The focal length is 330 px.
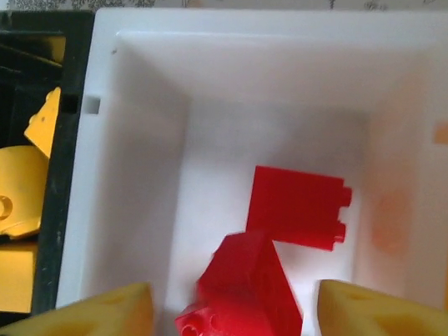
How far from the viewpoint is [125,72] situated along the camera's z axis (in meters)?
0.117

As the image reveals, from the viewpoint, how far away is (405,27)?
9.2cm

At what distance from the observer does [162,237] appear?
168mm

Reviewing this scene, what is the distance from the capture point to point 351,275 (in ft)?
0.527

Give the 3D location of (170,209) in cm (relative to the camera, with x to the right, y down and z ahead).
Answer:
(-2.8, 2.2, 17.3)

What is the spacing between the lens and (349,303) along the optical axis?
0.073m

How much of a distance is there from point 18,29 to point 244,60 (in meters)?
0.086

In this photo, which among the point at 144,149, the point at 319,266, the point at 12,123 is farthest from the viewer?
the point at 12,123

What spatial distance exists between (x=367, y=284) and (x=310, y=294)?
3.7cm

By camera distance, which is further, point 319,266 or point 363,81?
point 319,266

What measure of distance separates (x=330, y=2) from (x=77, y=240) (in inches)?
6.67

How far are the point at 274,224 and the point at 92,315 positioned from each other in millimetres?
87

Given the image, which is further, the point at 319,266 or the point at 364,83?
the point at 319,266

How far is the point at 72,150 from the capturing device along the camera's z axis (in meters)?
0.115

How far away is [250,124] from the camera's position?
0.177 meters

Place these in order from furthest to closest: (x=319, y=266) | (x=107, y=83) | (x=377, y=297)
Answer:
(x=319, y=266) → (x=107, y=83) → (x=377, y=297)

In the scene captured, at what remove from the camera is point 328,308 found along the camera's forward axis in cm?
8.2

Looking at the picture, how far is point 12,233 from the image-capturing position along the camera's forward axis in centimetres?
18.1

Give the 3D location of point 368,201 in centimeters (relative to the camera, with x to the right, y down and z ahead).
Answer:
(6.8, 1.6, 15.1)

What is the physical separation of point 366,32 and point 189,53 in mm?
60

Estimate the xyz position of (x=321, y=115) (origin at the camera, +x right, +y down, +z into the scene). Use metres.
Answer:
(0.051, -0.027, 0.168)

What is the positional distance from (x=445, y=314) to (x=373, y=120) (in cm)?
10.2

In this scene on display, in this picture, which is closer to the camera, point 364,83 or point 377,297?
point 377,297
